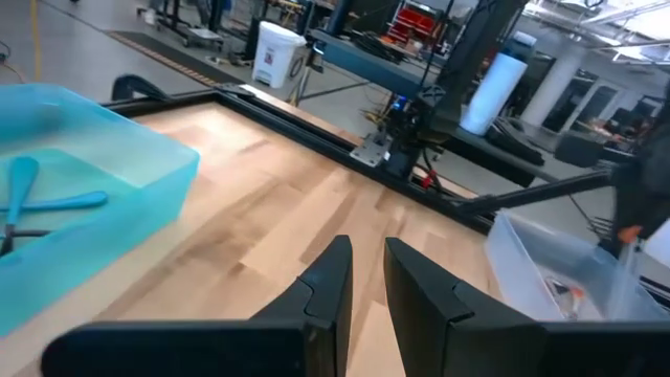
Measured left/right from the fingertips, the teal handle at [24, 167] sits thirty centimetres to the left.
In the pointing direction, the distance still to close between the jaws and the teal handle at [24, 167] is twenty-one centimetres.
